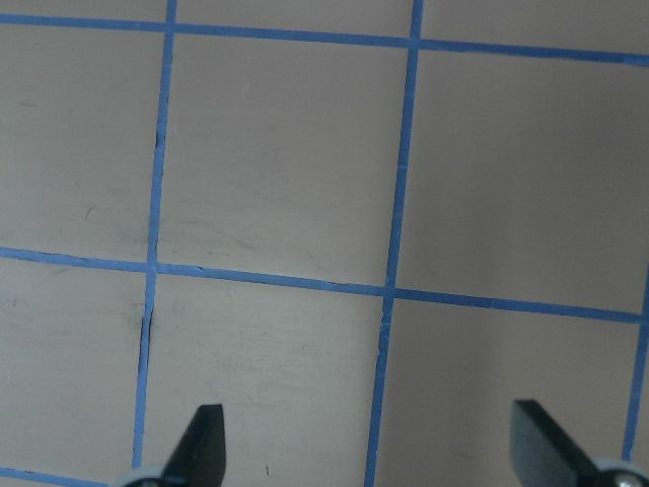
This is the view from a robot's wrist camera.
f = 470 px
Input: What is the distance between the spot at pixel (401,161) and the spot at pixel (282,317), measured point to point (centimeters)?
Output: 19.1 centimetres
Input: What is the distance between the spot at pixel (523,328) and the spot at pixel (617,340), measured point to point (centimeters)?
Output: 8.6 centimetres
Input: What is the distance between the spot at pixel (484,51) and the spot at pixel (127,443), measured point to point (centimeters)?
Output: 52.8 centimetres
Input: I'd like the distance from the camera to the spot at pixel (282,317). I need it in centimeters.
Output: 46.6 centimetres
Input: Is distance camera to the spot at pixel (523,328) smaller than 100 centimetres? Yes or no?
Output: yes
Input: Depth reading at the spot at pixel (401,161) (centimeters)?
Output: 44.9 centimetres
Input: Give me the range from the camera to the spot at pixel (127,443). I need it in centimeters.
Output: 48.6 centimetres
Input: Give me the depth of the spot at pixel (617,340). I need it in centimeters.
Output: 43.9 centimetres
